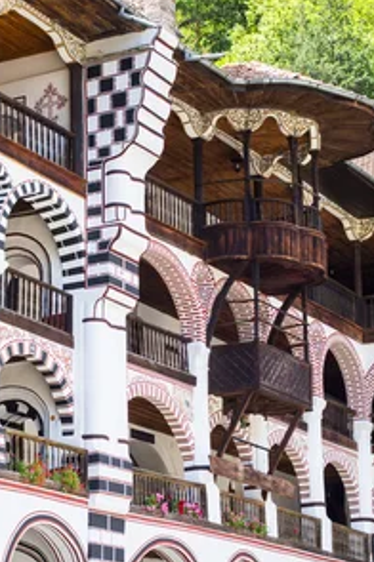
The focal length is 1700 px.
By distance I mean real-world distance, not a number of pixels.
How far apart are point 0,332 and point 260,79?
655 cm

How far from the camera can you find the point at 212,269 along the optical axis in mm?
26982

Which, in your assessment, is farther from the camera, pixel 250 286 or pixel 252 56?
pixel 252 56

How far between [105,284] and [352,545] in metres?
9.96

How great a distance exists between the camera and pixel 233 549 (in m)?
26.4

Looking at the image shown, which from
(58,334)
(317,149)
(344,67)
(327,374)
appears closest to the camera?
(58,334)

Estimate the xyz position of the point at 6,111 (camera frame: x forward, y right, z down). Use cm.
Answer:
(2340, -247, -232)

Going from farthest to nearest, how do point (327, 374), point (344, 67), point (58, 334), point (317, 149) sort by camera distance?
point (344, 67) → point (327, 374) → point (317, 149) → point (58, 334)

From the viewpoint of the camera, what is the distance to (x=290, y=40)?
1937 inches

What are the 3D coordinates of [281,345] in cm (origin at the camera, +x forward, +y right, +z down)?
(3028, 168, 116)

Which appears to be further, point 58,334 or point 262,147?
point 262,147

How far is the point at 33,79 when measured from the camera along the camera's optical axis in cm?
2459

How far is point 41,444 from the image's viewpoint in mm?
22608

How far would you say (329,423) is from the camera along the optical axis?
3142 centimetres

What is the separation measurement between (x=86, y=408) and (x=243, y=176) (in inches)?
257

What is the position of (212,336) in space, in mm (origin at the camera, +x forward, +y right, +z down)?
(27509, 417, 896)

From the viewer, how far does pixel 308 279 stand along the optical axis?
27066 millimetres

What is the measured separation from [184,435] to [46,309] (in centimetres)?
352

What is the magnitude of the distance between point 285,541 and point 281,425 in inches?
91.4

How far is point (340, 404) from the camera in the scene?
1241 inches

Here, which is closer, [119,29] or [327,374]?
[119,29]

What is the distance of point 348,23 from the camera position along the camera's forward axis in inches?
2071

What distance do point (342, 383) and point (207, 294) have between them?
8960mm
